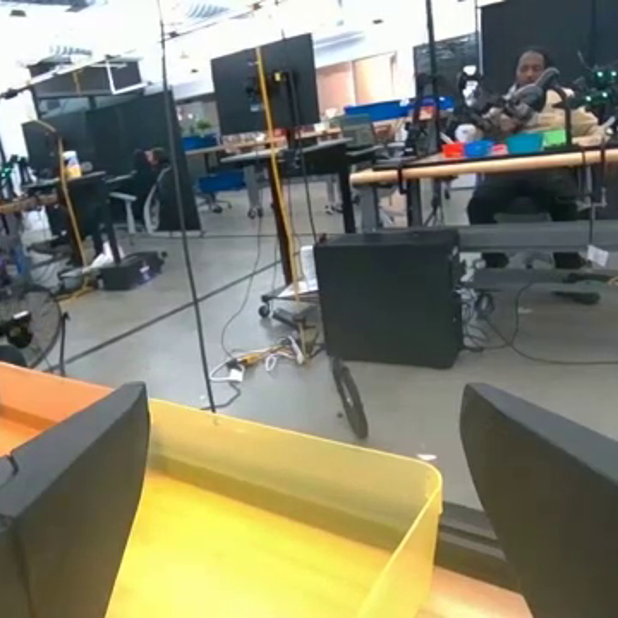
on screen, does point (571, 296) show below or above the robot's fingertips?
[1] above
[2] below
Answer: [1] above
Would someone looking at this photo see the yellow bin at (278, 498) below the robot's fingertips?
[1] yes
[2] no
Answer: [1] yes
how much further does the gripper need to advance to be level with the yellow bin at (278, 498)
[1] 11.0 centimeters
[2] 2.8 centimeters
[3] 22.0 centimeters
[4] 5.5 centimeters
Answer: [3] 22.0 centimeters
